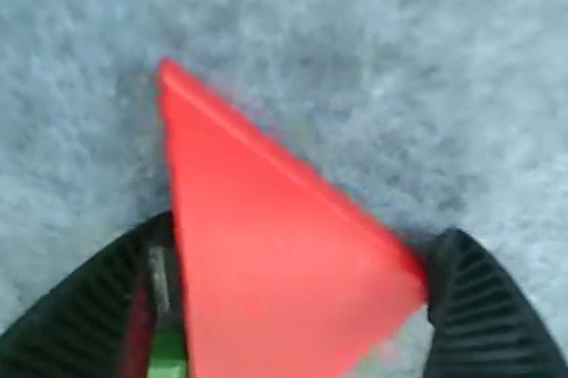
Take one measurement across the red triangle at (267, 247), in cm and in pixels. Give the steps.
Actual size ≈ 3.6 cm
Edges: (182, 256), (390, 235)
Size in pixels = √((390 - 182)² + (256 - 235)²) = 209 px
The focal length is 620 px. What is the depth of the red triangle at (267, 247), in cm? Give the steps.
Depth = focal length × actual size / size in pixels = 620 × 3.6 / 209 = 10.7 cm
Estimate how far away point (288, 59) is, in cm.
10.3
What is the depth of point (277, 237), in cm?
10.5
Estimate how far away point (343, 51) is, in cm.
10.2
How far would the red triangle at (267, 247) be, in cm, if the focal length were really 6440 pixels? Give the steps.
Depth = focal length × actual size / size in pixels = 6440 × 3.6 / 209 = 110.9 cm
